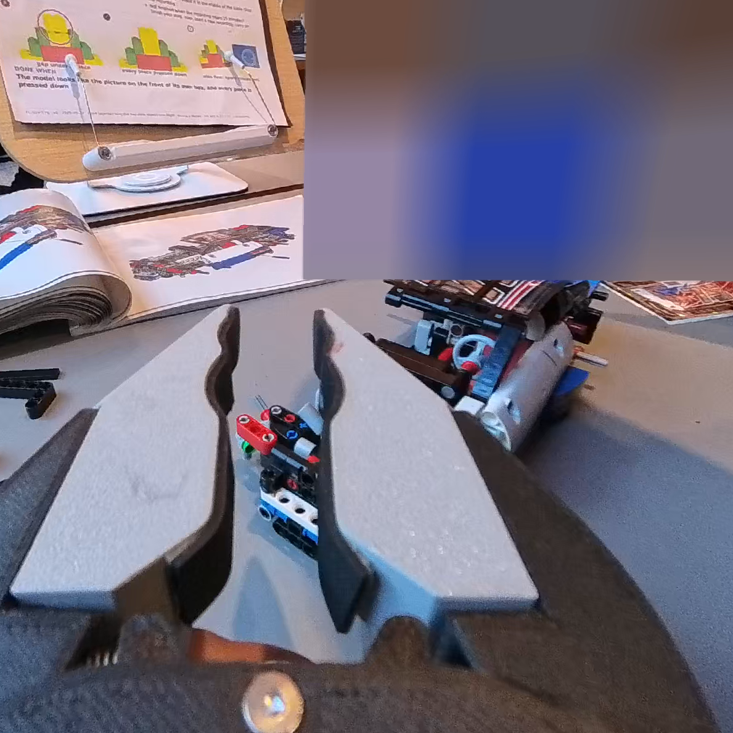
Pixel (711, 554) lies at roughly 23 cm from the camera.
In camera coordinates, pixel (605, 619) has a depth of 7 cm.
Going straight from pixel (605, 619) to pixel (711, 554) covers 20 cm.
